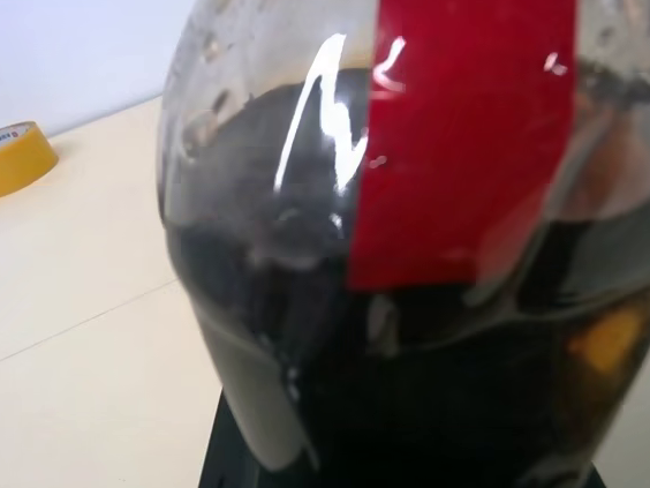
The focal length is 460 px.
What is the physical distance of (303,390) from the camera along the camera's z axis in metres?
0.085

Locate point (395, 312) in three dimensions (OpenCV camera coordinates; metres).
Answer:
(0.015, 0.015, 0.100)

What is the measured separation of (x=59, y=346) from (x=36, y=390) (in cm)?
2.4

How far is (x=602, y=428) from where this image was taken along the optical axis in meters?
0.088

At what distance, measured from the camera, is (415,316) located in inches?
3.89

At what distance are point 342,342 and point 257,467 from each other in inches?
1.47

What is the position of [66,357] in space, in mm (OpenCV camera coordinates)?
(-118, 52, 208)

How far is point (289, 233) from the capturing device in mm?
122

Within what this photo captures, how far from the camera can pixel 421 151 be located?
0.410 ft

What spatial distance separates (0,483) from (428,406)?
16.8 cm

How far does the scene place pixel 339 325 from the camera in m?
0.097

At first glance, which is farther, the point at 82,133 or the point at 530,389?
the point at 82,133

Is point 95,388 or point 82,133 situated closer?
point 95,388

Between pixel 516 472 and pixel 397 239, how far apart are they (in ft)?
0.182

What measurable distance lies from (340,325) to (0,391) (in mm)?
186

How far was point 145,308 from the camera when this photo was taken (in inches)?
8.73

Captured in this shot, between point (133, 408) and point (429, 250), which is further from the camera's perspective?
point (133, 408)

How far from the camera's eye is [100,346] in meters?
0.208

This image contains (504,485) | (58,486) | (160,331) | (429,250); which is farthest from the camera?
(160,331)

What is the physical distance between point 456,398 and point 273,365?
0.117 ft

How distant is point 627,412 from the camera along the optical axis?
5.14 inches

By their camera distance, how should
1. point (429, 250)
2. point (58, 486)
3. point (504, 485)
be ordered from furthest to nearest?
point (58, 486)
point (429, 250)
point (504, 485)

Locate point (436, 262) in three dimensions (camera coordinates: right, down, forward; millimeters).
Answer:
(26, 4, 107)
